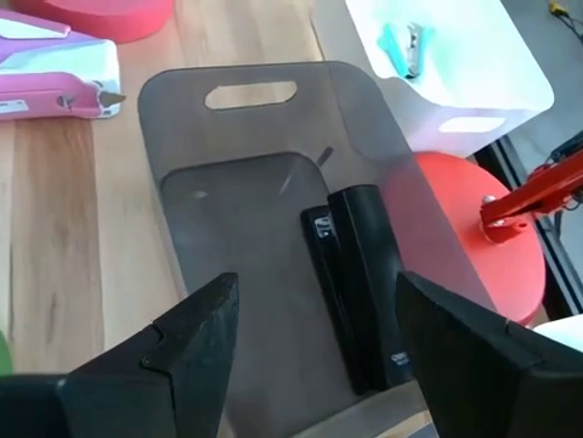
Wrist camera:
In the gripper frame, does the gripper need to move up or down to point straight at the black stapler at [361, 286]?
down
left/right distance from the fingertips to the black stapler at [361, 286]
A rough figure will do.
3 centimeters right
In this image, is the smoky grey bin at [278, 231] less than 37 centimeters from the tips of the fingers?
yes
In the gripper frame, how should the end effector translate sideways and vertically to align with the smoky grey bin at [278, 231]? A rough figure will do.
2 centimeters left, 5 centimeters down
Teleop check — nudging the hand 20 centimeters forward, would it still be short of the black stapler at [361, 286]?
no
